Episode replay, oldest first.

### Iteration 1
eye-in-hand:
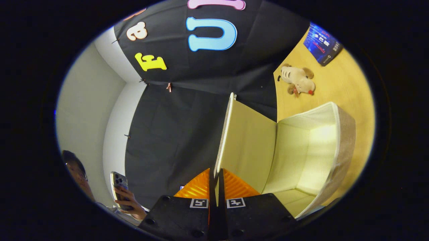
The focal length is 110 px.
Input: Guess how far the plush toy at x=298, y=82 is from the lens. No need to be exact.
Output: Around 32 cm
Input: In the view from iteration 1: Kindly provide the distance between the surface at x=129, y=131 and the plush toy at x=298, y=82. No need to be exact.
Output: Around 143 cm

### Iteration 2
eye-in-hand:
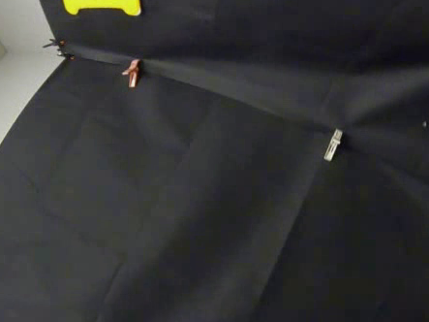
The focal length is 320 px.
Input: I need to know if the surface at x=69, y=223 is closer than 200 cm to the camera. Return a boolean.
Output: True
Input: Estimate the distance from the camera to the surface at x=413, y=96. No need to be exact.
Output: Around 75 cm

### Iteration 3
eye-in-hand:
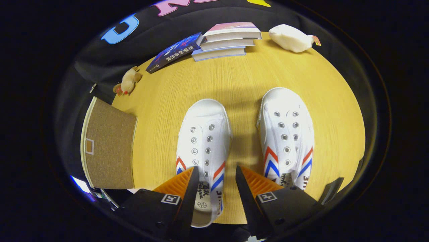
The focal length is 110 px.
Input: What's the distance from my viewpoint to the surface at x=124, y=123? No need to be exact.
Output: Around 23 cm
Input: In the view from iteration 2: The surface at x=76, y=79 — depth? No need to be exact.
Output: Around 111 cm
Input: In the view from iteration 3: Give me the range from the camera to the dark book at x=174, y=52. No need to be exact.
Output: Around 28 cm
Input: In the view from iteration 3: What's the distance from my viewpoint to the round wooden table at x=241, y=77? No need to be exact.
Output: Around 23 cm
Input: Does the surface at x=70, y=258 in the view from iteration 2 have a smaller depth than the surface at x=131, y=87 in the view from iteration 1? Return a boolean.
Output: True
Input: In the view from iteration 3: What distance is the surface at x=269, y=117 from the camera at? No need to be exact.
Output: Around 14 cm
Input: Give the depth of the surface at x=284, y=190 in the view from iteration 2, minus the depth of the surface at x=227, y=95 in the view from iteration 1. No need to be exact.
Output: -19 cm
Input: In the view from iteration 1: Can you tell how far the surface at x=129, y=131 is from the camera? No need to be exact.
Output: Around 91 cm
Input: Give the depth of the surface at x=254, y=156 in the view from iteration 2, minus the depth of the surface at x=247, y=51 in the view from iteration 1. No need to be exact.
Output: 37 cm
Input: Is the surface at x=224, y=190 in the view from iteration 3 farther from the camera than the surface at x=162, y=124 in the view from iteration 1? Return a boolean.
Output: False
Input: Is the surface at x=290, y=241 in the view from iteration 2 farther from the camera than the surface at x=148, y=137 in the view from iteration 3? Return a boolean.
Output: True
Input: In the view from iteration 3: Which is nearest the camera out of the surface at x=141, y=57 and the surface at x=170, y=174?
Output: The surface at x=170, y=174
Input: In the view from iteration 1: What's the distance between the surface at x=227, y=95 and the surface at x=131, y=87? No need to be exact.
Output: Around 136 cm
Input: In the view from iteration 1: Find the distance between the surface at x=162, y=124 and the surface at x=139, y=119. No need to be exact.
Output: Around 31 cm
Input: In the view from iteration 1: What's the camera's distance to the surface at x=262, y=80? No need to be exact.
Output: Around 83 cm
